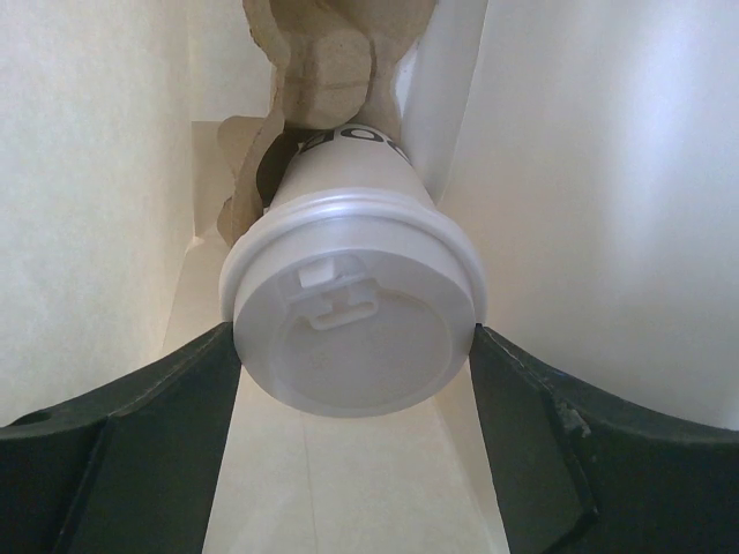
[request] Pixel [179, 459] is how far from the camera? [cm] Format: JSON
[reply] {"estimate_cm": 9.7}
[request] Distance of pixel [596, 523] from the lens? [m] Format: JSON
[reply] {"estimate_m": 0.071}
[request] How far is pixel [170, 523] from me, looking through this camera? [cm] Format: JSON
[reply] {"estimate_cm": 9.3}
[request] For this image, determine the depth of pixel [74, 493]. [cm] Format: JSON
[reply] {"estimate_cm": 6.2}
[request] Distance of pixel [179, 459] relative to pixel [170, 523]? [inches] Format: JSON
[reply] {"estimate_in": 0.5}
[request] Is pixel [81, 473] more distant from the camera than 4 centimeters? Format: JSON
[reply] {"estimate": true}
